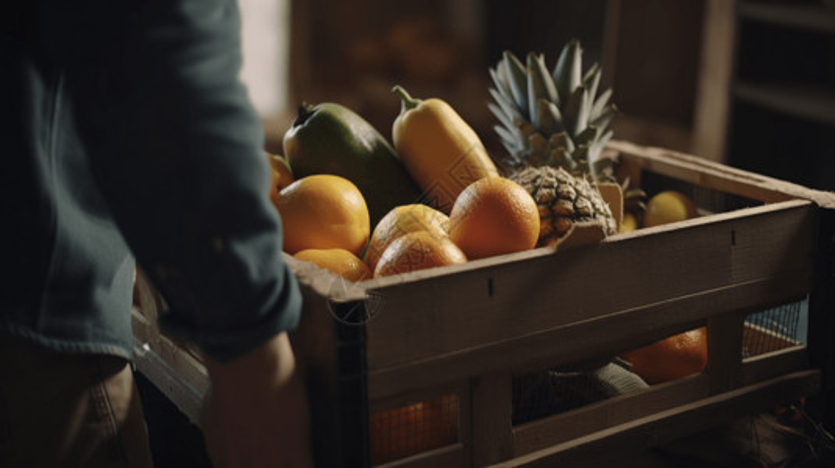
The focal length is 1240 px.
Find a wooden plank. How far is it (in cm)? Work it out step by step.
Location: (590, 283)
Edge pixels: (369, 336), (812, 230)
Apparent size = sqrt((812 - 369)^2 + (336 - 230)^2) = 456 px
Real size ≈ 37.9 cm
Distance = focal length * real size / apparent size = 1240 * 37.9 / 456 = 103.1 cm
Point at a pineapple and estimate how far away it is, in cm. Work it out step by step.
Location: (556, 138)
Edge pixels: (534, 53), (576, 222)
Apparent size = sqrt((576 - 534)^2 + (222 - 53)^2) = 174 px
Real size ≈ 19.3 cm
Distance = focal length * real size / apparent size = 1240 * 19.3 / 174 = 137.5 cm
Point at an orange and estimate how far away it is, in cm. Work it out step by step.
Location: (323, 214)
Edge pixels: (275, 203), (369, 223)
Apparent size = sqrt((369 - 275)^2 + (223 - 203)^2) = 96 px
Real size ≈ 8.5 cm
Distance = focal length * real size / apparent size = 1240 * 8.5 / 96 = 109.8 cm
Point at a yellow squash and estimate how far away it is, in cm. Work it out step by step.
Location: (439, 148)
Edge pixels: (397, 86), (464, 187)
Apparent size = sqrt((464 - 397)^2 + (187 - 86)^2) = 121 px
Real size ≈ 12.3 cm
Distance = focal length * real size / apparent size = 1240 * 12.3 / 121 = 126.0 cm
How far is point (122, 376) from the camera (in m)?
0.924
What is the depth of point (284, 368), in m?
0.878
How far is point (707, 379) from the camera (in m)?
1.123
